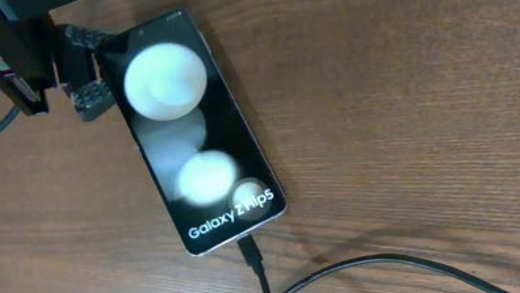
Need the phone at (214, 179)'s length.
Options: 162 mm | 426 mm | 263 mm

162 mm

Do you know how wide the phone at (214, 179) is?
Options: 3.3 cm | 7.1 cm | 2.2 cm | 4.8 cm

7.1 cm

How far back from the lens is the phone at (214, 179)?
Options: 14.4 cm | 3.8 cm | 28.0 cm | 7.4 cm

28.0 cm

